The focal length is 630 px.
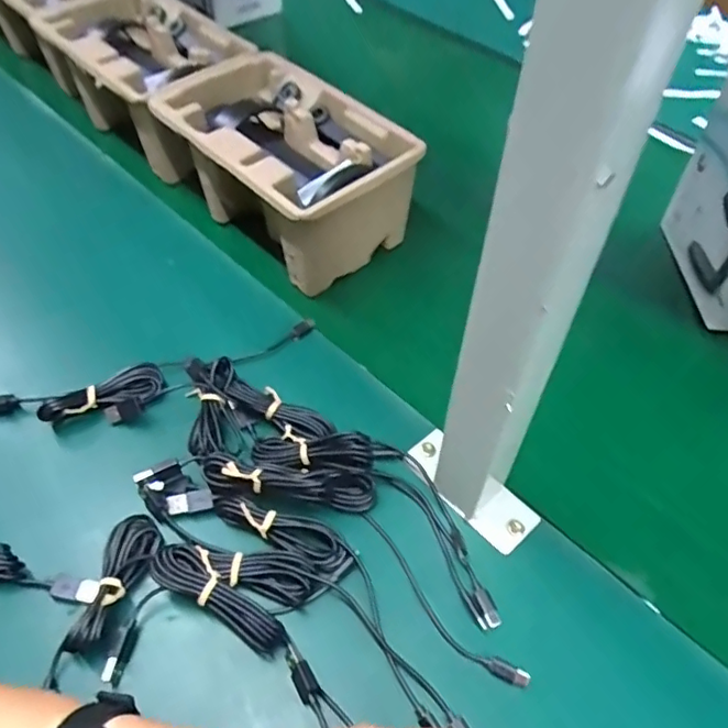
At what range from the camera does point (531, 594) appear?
1.339ft

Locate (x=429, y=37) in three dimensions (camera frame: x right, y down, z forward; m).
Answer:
(0.104, -0.518, 1.003)

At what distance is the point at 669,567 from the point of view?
70.4cm

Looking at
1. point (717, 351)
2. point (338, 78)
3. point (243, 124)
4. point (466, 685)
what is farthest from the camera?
point (338, 78)

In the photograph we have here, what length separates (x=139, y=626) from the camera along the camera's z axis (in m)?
0.40

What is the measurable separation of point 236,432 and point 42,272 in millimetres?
737

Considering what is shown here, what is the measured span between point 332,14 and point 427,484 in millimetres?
786

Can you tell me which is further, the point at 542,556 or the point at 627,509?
the point at 627,509

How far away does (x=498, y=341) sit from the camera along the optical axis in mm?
298

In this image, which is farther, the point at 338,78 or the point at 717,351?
the point at 338,78

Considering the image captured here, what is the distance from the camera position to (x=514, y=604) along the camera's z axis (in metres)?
0.40

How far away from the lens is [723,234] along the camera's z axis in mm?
539

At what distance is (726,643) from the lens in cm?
67.8

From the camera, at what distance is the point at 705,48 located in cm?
85.8

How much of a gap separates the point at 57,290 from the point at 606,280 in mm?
911

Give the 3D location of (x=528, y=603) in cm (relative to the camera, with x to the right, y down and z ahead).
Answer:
(10.5, 15.3, 40.5)

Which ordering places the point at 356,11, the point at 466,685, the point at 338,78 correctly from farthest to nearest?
the point at 338,78, the point at 356,11, the point at 466,685

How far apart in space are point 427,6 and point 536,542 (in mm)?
946

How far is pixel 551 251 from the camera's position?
25.6cm

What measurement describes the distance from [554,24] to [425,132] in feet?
3.27

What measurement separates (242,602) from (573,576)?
21.3 cm

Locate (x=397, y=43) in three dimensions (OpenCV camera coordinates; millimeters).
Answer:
(53, -505, 996)

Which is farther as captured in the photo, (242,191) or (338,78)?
(338,78)
